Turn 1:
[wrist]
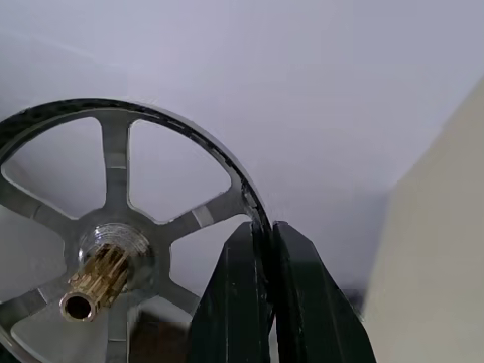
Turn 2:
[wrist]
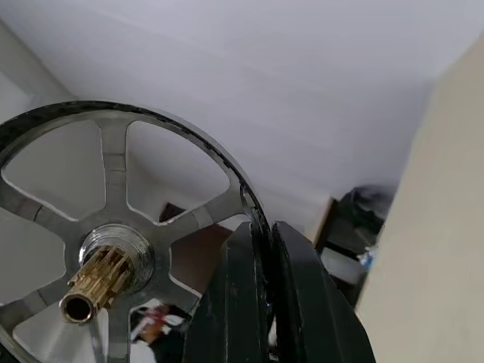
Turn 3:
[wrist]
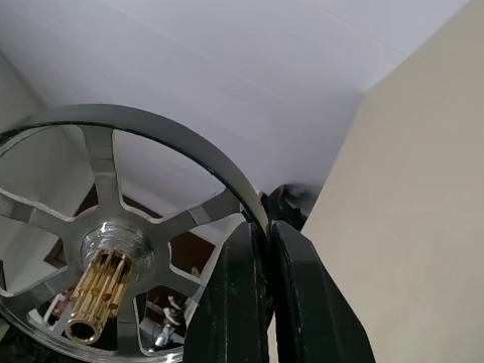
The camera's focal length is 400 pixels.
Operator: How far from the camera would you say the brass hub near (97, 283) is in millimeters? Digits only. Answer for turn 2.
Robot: 89
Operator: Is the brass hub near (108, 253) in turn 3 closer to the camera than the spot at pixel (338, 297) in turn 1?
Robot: nope
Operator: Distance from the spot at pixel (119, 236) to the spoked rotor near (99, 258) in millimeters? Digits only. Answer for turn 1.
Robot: 9
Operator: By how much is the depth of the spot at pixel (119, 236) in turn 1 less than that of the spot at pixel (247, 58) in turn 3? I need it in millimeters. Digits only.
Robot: 787
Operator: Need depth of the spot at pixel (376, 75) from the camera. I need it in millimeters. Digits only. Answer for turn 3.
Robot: 795
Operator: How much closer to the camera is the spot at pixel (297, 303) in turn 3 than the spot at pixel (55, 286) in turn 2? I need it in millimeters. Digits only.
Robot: 37
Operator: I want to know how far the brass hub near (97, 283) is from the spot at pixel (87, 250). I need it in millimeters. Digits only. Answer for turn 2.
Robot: 17
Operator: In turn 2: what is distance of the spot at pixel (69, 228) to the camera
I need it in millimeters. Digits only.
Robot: 105
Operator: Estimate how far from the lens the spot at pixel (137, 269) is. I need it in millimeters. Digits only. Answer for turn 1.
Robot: 103
